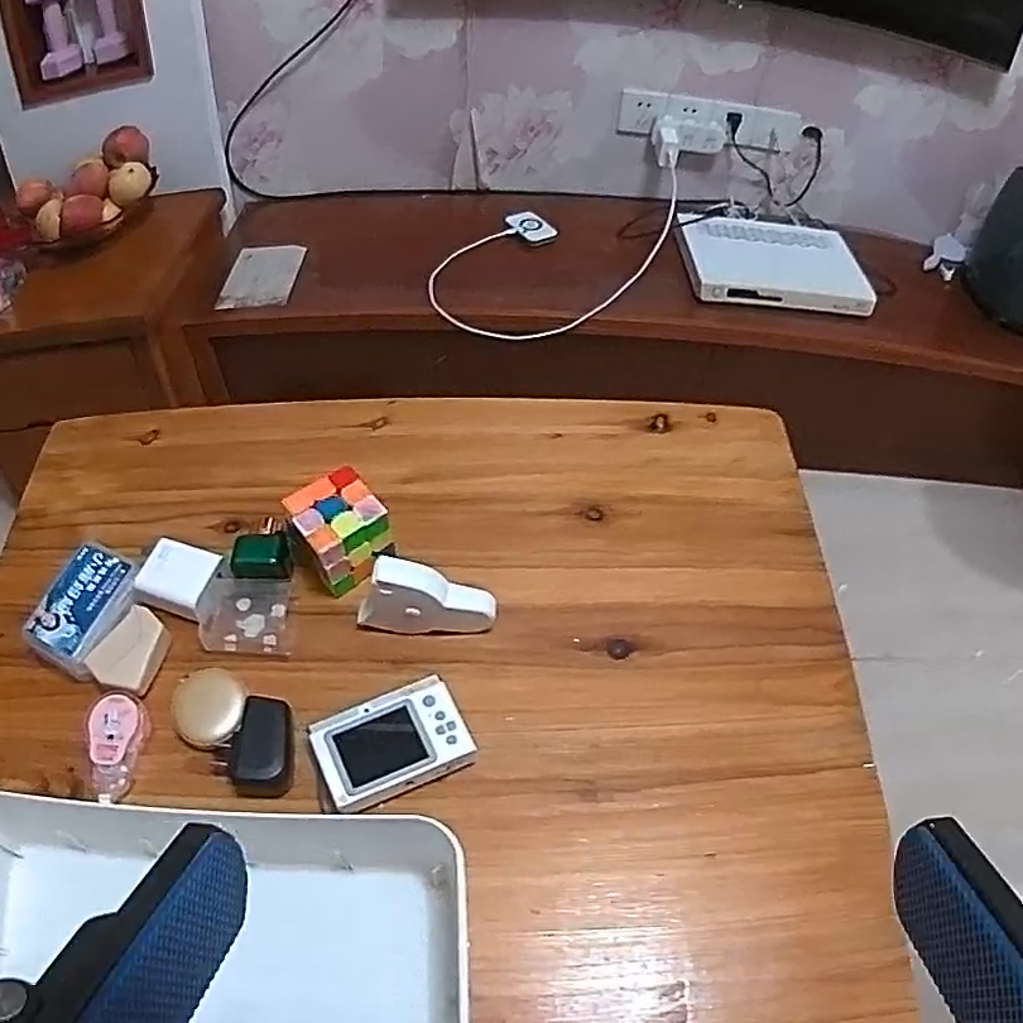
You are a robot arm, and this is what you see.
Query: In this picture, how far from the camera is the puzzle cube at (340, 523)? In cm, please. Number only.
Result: 47.8
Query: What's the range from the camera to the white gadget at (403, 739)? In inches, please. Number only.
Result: 17.2
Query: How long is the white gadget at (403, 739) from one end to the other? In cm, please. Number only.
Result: 8.9
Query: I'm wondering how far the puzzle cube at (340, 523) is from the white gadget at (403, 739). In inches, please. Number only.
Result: 5.7
